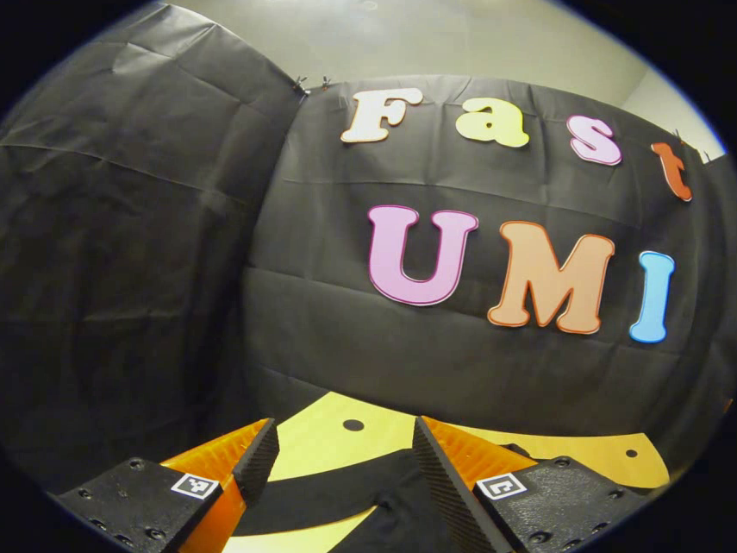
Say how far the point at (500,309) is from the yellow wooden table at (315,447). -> Just about 56.0 cm.
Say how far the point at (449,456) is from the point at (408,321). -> Just about 63.1 cm.
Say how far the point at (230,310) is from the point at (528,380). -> Just about 93.2 cm.
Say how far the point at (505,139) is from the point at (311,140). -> Just about 72.7 cm.
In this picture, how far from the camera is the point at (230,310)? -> 82.1 cm.
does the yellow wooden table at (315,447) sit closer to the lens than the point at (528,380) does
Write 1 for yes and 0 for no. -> 1
